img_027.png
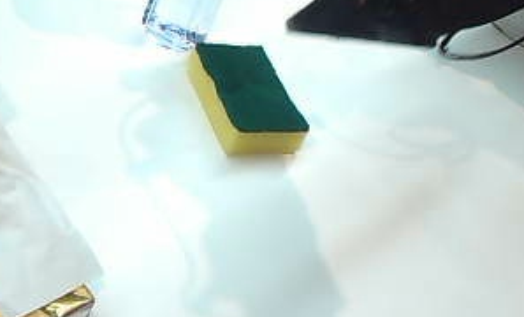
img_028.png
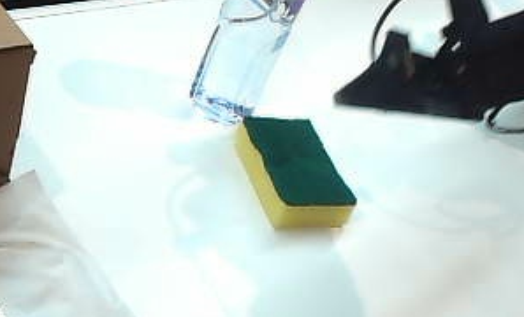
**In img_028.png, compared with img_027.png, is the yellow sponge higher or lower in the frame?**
Lower.

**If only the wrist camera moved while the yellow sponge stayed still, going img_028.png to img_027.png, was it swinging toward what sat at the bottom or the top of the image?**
The bottom.

